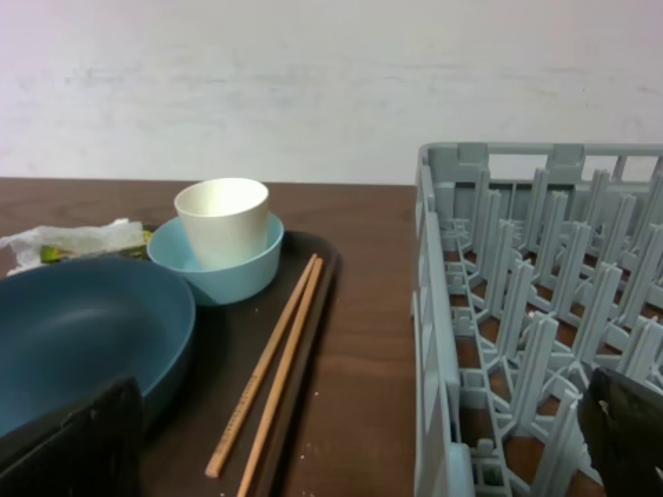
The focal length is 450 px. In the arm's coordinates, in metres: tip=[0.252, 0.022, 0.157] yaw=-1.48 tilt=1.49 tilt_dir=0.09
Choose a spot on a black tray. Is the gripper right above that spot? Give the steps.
Black tray: at (235, 326)
Spot straight below the gripper: below the image
Gap right in the image ≈ -0.105 m
Gap up in the image ≈ 0.220 m
Image right, in the arm's axes = (cos(yaw), sin(yaw)) = (cos(-1.48), sin(-1.48)) = (0.091, -0.996)
Image up, in the arm's axes = (-sin(yaw), cos(yaw)) = (0.996, 0.091)
Move = gap right × image right + gap up × image up = -0.105 × (0.091, -0.996) + 0.220 × (0.996, 0.091) = (0.210, 0.125) m
New position = tip + move = (0.252, 0.022) + (0.210, 0.125) = (0.462, 0.147) m
Length of the move = √(0.210² + 0.125²) = 0.244 m
Lined up (within 0.02 m)? 0.244 ≥ 0.02, so no
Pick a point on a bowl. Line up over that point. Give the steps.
Bowl: at (223, 287)
Spot straight below the gripper: below the image
Gap right in the image ≈ -0.116 m
Gap up in the image ≈ 0.239 m
Image right, in the arm's axes = (cos(yaw), sin(yaw)) = (cos(-1.48), sin(-1.48)) = (0.091, -0.996)
Image up, in the arm's axes = (-sin(yaw), cos(yaw)) = (0.996, 0.091)
Move = gap right × image right + gap up × image up = -0.116 × (0.091, -0.996) + 0.239 × (0.996, 0.091) = (0.227, 0.137) m
New position = tip + move = (0.252, 0.022) + (0.227, 0.137) = (0.479, 0.159) m
Length of the move = √(0.227² + 0.137²) = 0.265 m
Lined up before moving (within 0.02 m)? 0.265 ≥ 0.02, so no
